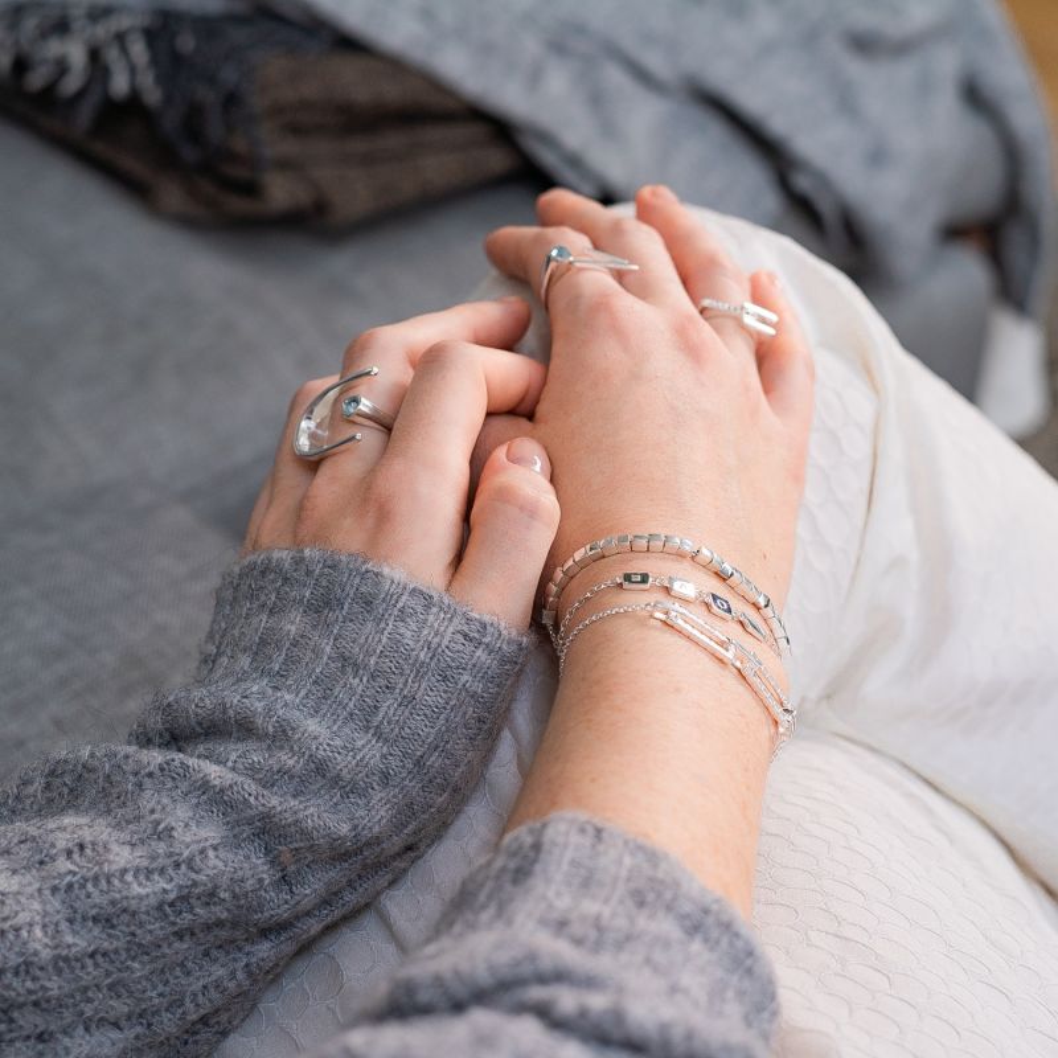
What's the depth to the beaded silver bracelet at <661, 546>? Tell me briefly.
Roughly 477 millimeters.
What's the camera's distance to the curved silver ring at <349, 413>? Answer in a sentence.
The depth is 511 millimeters.
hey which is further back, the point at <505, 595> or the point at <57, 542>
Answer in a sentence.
I'd go with the point at <57, 542>.
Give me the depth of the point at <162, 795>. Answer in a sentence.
I'd estimate 437 millimeters.
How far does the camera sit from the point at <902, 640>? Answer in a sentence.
The point at <902, 640> sits about 543 millimeters away.
